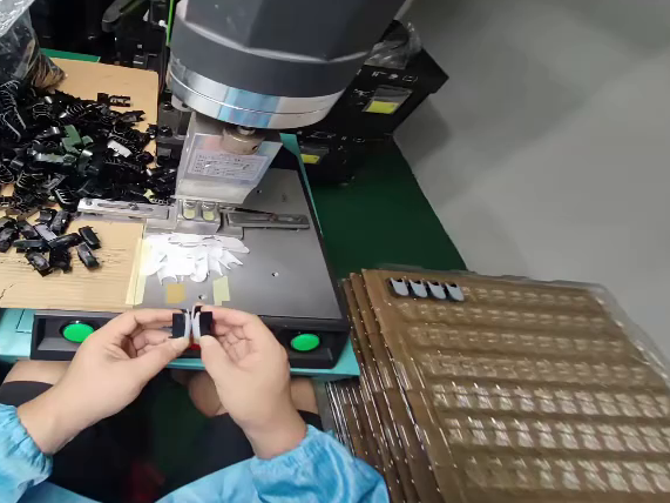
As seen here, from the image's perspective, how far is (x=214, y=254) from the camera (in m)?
0.494

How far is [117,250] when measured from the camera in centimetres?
42.6

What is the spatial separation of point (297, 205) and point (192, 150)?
0.315 meters

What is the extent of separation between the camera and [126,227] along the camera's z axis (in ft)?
1.490

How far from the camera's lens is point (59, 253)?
374 mm

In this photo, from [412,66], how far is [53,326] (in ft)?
5.867

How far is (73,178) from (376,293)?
1.813 ft

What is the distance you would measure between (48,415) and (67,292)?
7.13 inches

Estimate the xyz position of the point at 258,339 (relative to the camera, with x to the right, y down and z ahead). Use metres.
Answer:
(-0.069, 0.111, 0.360)

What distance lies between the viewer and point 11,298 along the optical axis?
0.328m

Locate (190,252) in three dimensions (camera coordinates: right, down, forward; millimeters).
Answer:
(-183, 4, 476)

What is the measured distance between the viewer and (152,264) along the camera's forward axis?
1.431 feet

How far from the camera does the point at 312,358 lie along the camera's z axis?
572 millimetres

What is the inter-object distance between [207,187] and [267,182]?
0.281 m

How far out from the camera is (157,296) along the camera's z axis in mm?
418

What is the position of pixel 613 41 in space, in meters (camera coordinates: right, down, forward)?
(1.051, -1.153, 2.036)

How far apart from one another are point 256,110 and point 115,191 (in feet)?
0.913

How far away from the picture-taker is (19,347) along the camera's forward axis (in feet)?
1.223

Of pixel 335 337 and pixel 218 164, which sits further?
pixel 335 337
